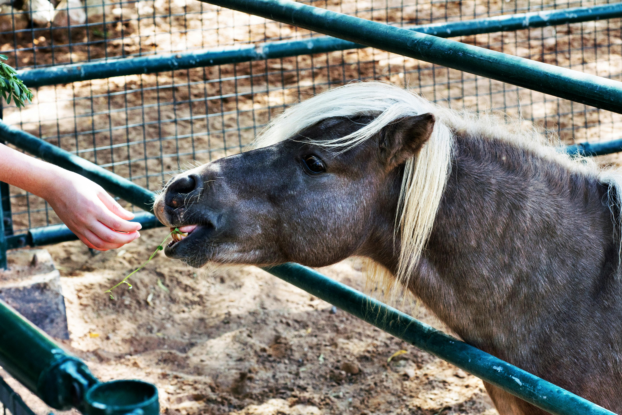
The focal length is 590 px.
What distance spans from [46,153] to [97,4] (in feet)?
15.6

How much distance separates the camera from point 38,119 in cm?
493

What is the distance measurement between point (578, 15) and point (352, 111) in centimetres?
214

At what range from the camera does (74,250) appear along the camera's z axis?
3836 mm

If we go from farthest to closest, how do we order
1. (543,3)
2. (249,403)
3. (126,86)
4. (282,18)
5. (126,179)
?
(543,3), (126,86), (249,403), (126,179), (282,18)

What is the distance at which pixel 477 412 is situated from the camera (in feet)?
8.91

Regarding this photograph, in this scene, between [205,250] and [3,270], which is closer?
[205,250]

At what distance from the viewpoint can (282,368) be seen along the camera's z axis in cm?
300

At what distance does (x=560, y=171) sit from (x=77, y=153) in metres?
3.39

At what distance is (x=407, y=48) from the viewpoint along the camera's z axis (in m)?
1.41

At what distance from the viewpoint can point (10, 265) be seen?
311cm

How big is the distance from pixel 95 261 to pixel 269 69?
3.01m

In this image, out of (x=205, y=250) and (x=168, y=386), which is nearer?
(x=205, y=250)

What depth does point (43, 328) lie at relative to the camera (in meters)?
2.99

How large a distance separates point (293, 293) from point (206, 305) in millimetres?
529

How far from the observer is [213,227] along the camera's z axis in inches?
68.1

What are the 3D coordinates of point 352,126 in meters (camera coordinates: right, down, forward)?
(0.13, -0.25, 1.79)

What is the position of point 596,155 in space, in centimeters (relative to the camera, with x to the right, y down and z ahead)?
(152, -28, 316)

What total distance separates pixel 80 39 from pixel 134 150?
234 centimetres

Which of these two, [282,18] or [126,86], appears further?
[126,86]

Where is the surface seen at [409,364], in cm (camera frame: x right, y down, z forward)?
(51, 81, 304)

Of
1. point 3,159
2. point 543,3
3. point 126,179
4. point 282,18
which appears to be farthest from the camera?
point 543,3

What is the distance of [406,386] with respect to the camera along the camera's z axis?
2.90 m
